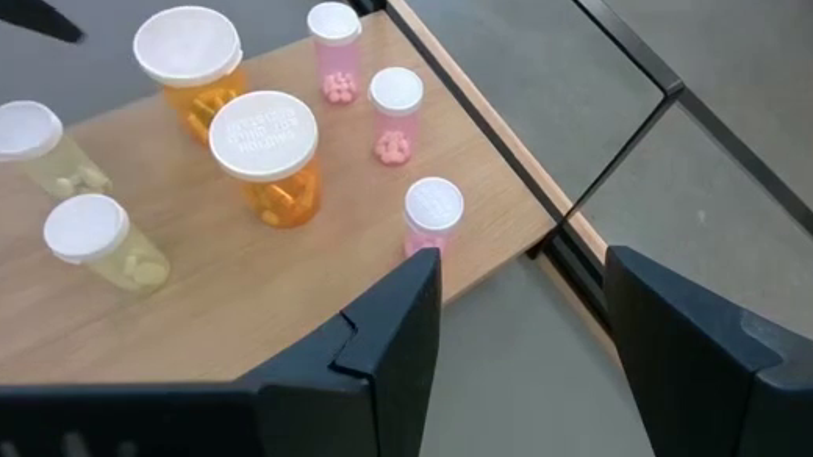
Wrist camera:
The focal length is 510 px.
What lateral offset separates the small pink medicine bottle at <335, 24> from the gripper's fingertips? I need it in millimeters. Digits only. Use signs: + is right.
-87
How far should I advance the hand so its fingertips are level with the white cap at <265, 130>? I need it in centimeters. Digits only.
12.4
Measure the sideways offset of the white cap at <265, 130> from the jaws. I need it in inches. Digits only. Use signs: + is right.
-4.2
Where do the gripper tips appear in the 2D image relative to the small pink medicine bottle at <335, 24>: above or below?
below
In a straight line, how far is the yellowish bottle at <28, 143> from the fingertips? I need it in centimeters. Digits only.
22.2
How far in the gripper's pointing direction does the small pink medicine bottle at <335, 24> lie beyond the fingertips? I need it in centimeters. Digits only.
18.3
